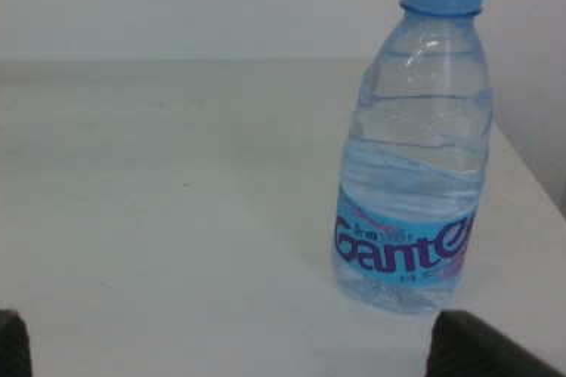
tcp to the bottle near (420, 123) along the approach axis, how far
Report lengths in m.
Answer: Around 0.176 m forward.
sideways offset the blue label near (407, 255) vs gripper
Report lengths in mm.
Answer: 92 mm right or so.
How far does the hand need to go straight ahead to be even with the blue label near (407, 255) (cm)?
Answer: 18.1 cm.
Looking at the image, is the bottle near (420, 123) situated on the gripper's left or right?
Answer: Right for the bottle near (420, 123).
